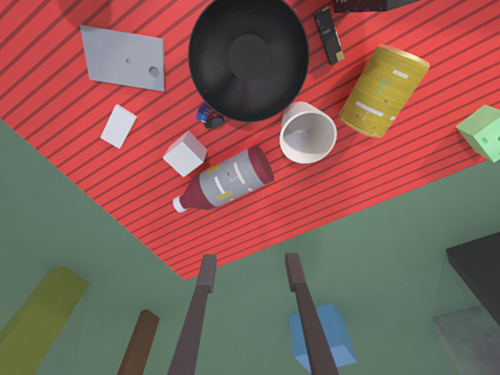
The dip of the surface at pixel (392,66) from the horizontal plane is 34 degrees.
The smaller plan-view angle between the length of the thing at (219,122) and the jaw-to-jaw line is 14 degrees.
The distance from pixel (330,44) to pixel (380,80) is 3.3 inches.
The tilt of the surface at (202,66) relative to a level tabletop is 48 degrees.
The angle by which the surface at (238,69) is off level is 0 degrees.
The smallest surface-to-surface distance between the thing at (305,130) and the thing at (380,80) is 0.9 inches.
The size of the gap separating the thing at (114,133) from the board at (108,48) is 1.4 inches.
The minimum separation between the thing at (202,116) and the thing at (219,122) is 0.2 inches.
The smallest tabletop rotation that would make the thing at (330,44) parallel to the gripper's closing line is 63 degrees.
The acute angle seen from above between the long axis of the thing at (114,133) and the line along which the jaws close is 52 degrees.
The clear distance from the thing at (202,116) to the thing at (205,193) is 3.0 inches.
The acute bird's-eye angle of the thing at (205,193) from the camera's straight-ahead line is 60 degrees.
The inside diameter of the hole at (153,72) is 0.6 inches.
